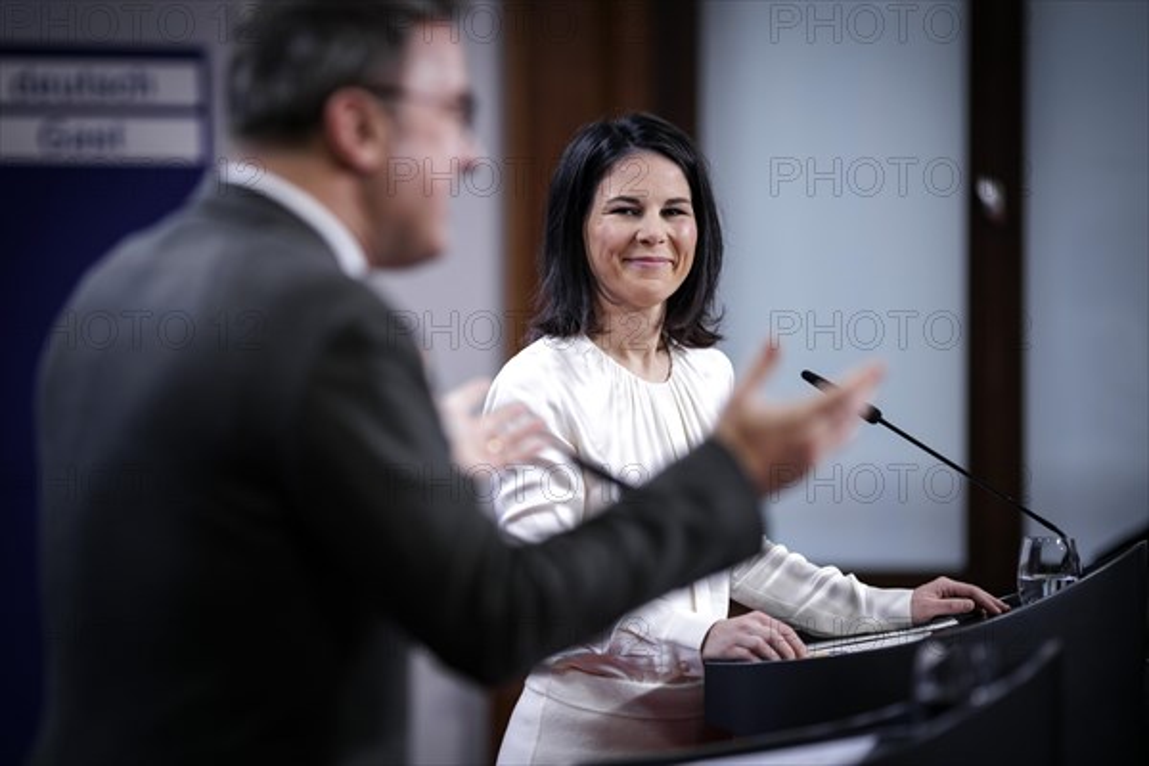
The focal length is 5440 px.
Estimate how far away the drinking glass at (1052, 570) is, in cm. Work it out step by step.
Opposite edges: (1030, 536), (1030, 603)
Real size ≈ 7.6 cm
Apparent size = 603 - 536 = 67 px
Distance from the camera = focal length · real size / apparent size = 5440 · 7.6 / 67 = 617.1 cm
